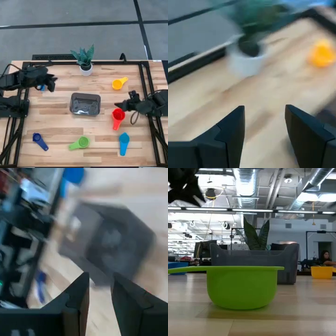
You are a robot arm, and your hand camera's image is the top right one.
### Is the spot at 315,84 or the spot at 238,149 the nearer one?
The spot at 238,149.

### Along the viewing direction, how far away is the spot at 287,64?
Approx. 49.1 centimeters.

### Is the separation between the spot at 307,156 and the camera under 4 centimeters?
No.

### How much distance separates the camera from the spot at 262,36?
Approx. 32.0 centimeters.

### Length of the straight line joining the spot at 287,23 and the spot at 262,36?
Approx. 34.8 centimeters.

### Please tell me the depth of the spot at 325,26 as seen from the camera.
Approx. 65.5 centimeters.

